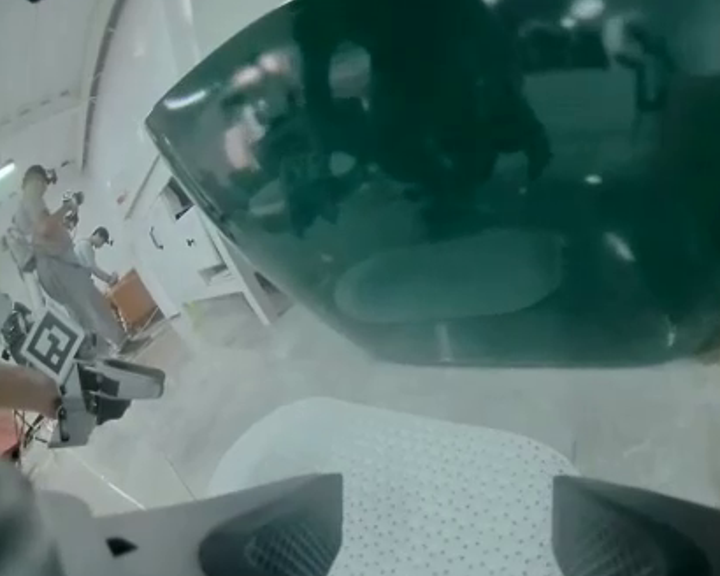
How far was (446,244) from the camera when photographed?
0.30m

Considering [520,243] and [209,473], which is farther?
[209,473]

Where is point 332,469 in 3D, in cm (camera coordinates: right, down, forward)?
(-5.8, 27.5, 36.1)

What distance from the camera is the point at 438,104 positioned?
22.2cm

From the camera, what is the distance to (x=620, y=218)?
0.614 feet

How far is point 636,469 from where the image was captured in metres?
0.15

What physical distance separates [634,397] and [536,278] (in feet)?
0.82

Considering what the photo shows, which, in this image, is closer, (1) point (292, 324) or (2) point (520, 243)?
(2) point (520, 243)

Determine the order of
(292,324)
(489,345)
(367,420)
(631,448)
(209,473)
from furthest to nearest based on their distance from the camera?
(292,324) > (209,473) > (367,420) > (489,345) > (631,448)

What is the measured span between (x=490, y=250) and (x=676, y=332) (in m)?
0.31

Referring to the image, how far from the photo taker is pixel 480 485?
241 mm

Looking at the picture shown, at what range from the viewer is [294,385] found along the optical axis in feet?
2.04

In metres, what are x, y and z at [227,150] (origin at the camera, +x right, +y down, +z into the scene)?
(-0.184, -0.187, 0.358)

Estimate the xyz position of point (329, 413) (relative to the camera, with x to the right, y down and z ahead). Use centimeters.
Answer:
(-6.8, 23.4, 48.1)

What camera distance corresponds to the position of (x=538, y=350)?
1.096ft

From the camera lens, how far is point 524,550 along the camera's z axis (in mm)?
151

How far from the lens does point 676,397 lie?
0.18 m

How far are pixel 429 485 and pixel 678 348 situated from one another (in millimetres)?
438

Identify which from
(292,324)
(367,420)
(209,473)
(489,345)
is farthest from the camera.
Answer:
(292,324)

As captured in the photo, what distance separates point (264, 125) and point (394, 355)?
1.385ft

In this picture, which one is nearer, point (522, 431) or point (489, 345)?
point (522, 431)

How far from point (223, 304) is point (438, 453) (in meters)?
1.76

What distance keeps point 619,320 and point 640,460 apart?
193mm
